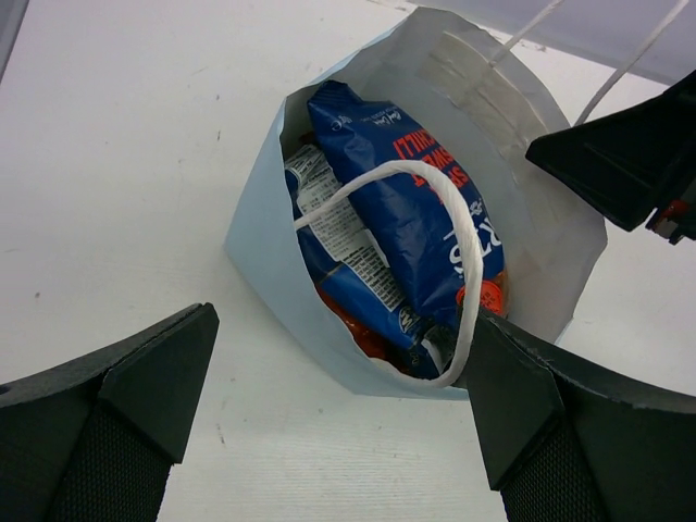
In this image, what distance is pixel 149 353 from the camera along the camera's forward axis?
3.94 inches

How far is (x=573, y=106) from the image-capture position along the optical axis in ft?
2.08

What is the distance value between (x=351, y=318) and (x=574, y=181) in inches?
6.01

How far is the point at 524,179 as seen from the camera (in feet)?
0.92

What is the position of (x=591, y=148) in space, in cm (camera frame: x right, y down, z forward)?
(12.9, -6.4, 23.0)

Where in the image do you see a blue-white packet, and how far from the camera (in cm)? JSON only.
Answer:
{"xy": [326, 234], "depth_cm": 25.6}

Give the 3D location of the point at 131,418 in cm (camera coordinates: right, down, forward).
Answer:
(-4.8, 3.3, 9.1)

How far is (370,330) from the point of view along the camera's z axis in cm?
26.4

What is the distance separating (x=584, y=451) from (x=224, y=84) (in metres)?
0.51

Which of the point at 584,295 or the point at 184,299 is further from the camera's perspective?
the point at 584,295

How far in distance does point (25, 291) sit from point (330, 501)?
1.130ft

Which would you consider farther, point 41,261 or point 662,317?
point 662,317

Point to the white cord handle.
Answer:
[463, 250]

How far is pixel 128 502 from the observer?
0.09 m

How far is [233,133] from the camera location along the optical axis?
18.55 inches

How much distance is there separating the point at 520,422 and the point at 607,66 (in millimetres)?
779

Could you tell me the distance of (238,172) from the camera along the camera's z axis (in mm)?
462

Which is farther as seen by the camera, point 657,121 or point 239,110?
point 239,110

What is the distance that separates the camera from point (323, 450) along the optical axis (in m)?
0.42
